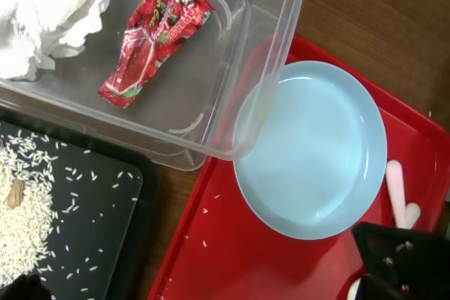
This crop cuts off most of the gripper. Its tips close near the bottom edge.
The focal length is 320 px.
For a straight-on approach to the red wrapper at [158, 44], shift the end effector 40 millimeters to the left and 54 millimeters up.
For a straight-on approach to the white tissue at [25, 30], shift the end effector 141 millimeters to the left and 67 millimeters up.
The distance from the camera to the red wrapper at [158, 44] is 287 millimeters.
